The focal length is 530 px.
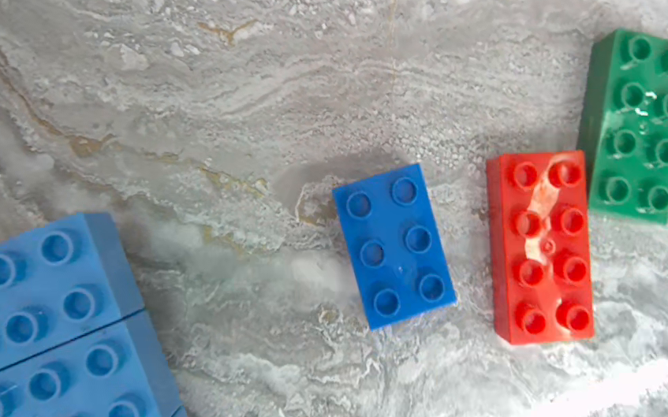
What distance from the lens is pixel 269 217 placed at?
0.661ft

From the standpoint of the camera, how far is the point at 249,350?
0.20m

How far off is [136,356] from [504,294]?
12.0 centimetres

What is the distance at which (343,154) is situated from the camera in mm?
201

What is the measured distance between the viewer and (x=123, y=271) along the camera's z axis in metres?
0.18

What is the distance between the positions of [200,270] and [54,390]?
5.7 centimetres

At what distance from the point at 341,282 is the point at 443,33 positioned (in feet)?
0.32

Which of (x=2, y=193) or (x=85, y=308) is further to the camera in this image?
(x=2, y=193)

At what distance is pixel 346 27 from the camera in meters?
0.20

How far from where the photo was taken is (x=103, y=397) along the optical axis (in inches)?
6.43

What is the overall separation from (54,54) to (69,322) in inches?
3.69

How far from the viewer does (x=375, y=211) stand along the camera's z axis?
0.592 ft

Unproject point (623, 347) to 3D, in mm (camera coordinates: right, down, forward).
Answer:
(116, 52, 198)

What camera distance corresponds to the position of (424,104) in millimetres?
201

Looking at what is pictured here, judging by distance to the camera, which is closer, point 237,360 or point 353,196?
point 353,196

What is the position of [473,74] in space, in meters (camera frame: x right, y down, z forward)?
(0.055, -0.049, 0.201)

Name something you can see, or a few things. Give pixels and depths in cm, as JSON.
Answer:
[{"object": "joined light-blue block", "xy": [29, 411], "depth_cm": 16.3}]
